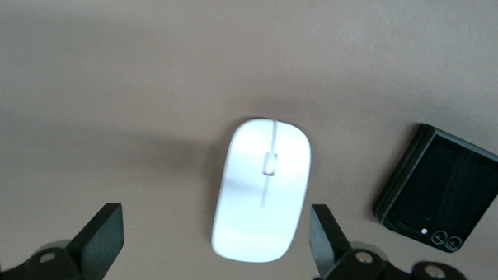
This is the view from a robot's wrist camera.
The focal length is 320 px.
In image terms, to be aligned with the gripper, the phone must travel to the left.
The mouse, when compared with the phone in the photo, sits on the left.
